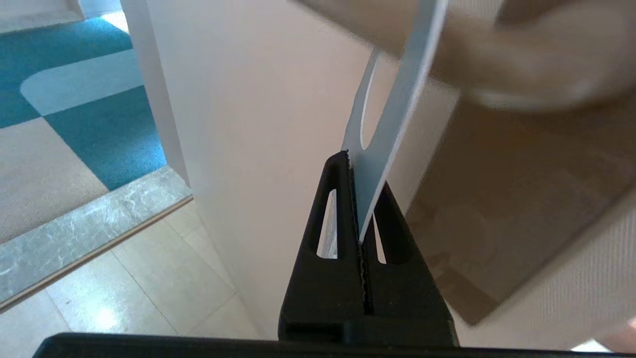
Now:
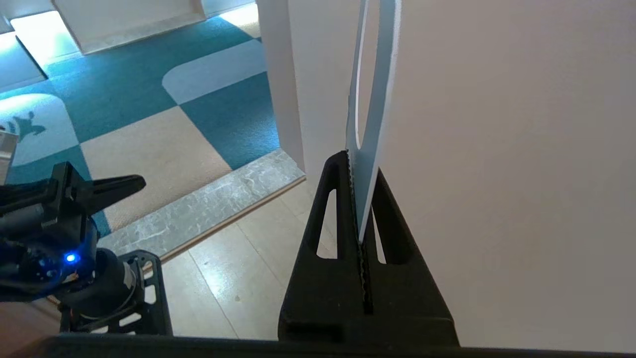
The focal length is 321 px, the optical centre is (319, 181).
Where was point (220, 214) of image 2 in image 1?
[91, 242]
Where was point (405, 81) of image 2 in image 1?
[240, 108]
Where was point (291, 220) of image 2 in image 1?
[177, 242]
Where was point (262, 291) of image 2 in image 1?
[138, 325]
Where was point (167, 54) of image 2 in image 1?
[30, 56]
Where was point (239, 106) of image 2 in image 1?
[121, 119]
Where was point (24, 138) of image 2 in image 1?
out of view
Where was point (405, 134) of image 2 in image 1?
[249, 159]
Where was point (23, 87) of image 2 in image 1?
out of view
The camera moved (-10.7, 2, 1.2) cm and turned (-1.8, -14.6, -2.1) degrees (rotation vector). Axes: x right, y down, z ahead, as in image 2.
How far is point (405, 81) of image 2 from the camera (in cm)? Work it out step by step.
Match in image 1: (240, 108)
Lens distortion: small
Without the rotation = (240, 108) rotated by (1.8, 14.6, 2.1) degrees = (326, 98)
Shift in x = 326 - 405 = -79 px
Pixels from centre = 326 - 319 = 7 px
Depth = (focal length * move right - pixels from centre * move ahead) / shift = (321 * (-10.7) - 7 * 1.2) / (-79) = (-3434.7 - 8.4) / (-79) = -3443.1 / (-79) = 43.6 cm
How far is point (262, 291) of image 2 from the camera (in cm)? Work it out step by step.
Match in image 1: (138, 325)
Lens distortion: small
Without the rotation = (138, 325) rotated by (1.8, 14.6, 2.1) degrees = (231, 295)
Shift in x = 231 - 262 = -31 px
Pixels from centre = 231 - 319 = -88 px
Depth = (focal length * move right - pixels from centre * move ahead) / shift = (321 * (-10.7) - (-88) * 1.2) / (-31) = (-3434.7 - (-105.6)) / (-31) = -3329.1 / (-31) = 107.4 cm
